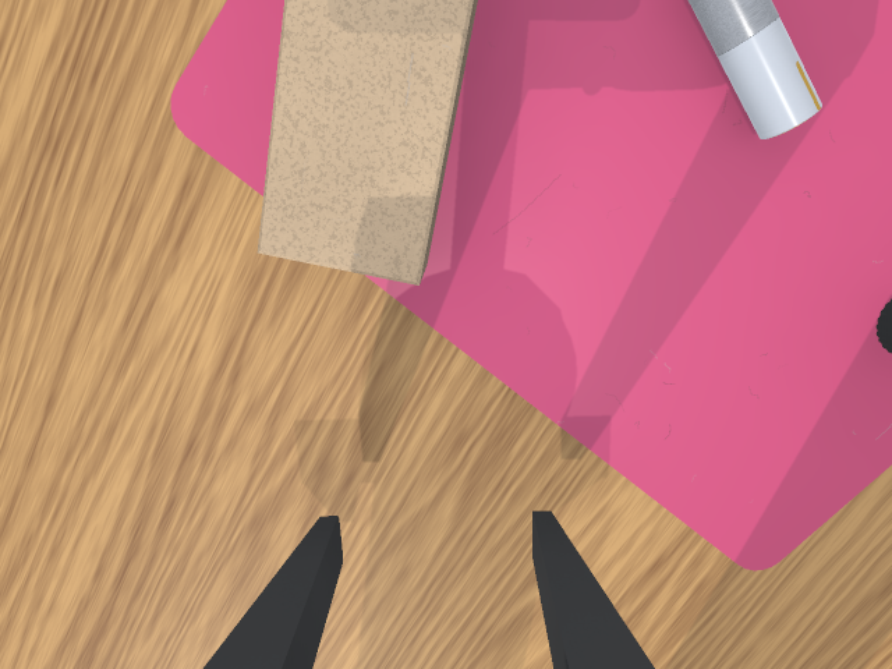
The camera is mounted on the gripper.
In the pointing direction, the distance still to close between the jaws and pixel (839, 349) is 1 cm.
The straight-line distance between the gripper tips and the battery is 15 cm.
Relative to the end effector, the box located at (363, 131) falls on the left.
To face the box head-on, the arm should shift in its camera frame up.
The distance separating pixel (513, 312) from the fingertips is 7 cm.
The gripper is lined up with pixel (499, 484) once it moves 2 cm right and 1 cm up.
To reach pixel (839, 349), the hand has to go right.
